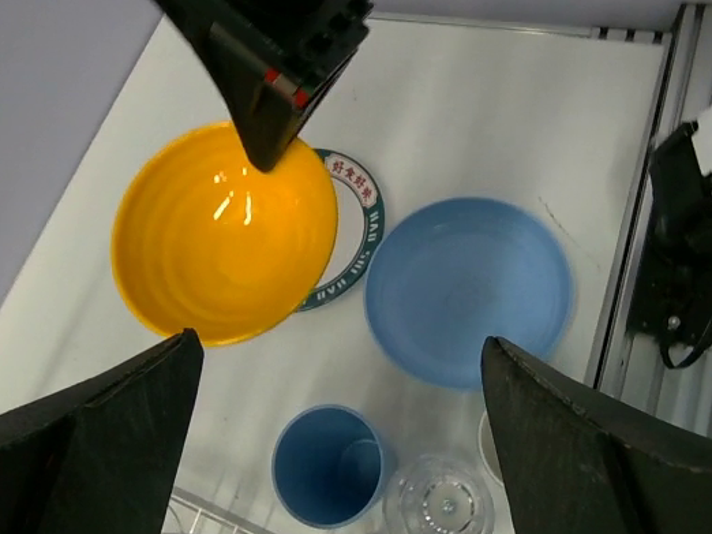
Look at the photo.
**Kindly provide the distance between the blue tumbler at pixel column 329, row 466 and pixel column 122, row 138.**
55.0 centimeters

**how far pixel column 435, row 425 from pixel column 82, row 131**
62.7 centimeters

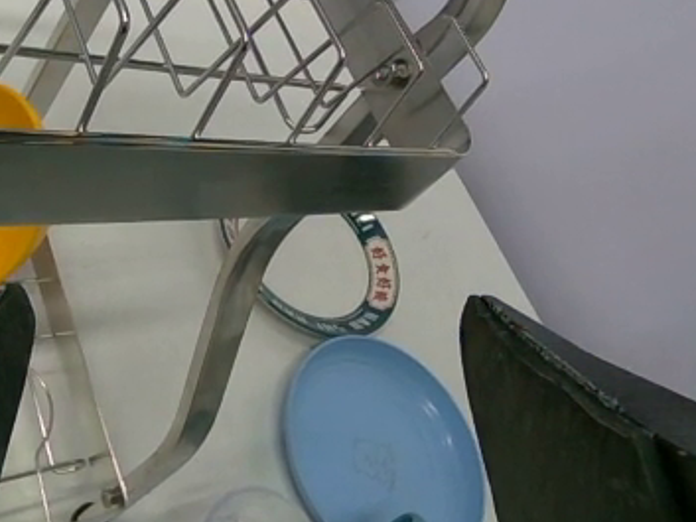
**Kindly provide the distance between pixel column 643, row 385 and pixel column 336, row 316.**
60.4 centimeters

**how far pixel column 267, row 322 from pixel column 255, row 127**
23.1 centimeters

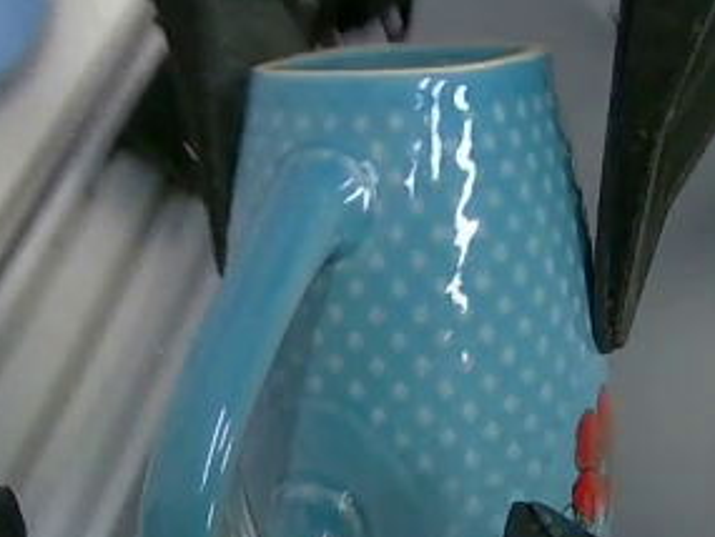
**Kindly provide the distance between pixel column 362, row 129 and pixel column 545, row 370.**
5.1 centimeters

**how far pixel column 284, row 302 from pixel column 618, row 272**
6.0 centimeters

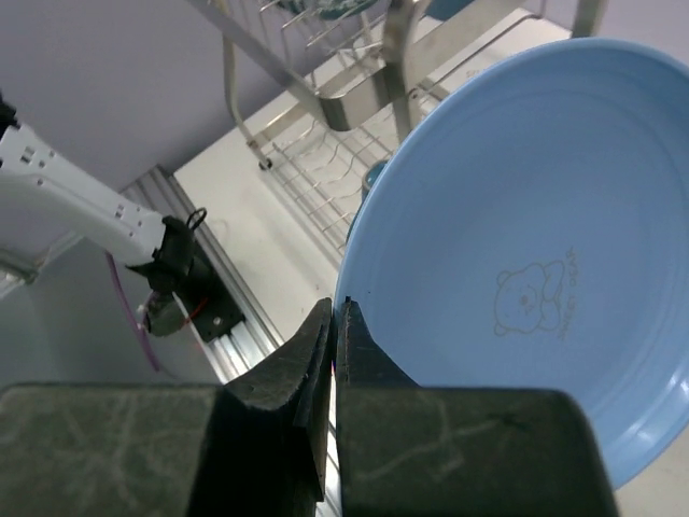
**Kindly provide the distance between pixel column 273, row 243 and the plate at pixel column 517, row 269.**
53.7 centimeters

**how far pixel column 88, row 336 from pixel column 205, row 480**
78.0 centimeters

